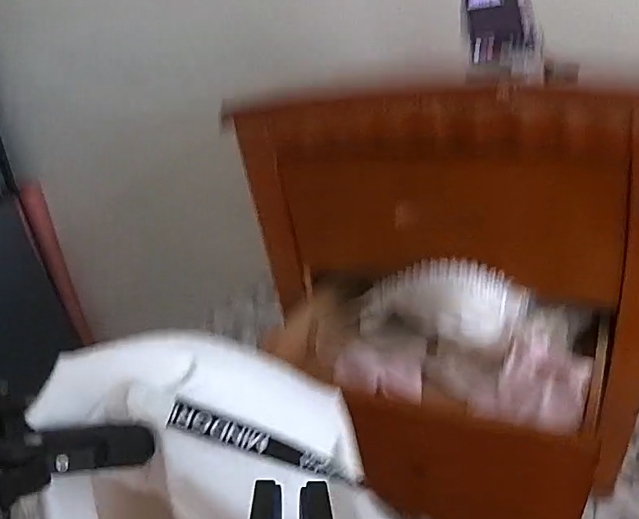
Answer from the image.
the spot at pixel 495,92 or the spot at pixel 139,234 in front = spot at pixel 495,92
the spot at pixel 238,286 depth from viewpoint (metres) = 1.32
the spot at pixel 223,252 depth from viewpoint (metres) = 1.29
